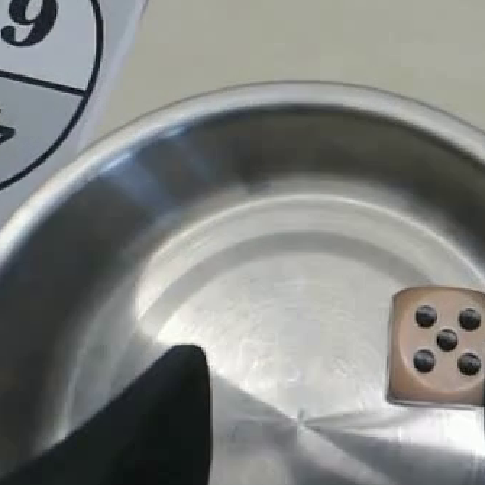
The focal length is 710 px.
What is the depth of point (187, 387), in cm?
10.3
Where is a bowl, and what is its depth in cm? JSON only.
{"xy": [251, 223], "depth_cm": 22.6}
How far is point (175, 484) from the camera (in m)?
0.097
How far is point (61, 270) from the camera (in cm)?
20.1
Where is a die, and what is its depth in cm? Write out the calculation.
Position in the image: (443, 325)
Opposite edges: (440, 404), (447, 287)
Size in the image = √((447 - 440)² + (404 - 287)²) = 117 px
Actual size ≈ 3.0 cm
Depth = focal length × actual size / size in the image = 710 × 3.0 / 117 = 18.2 cm
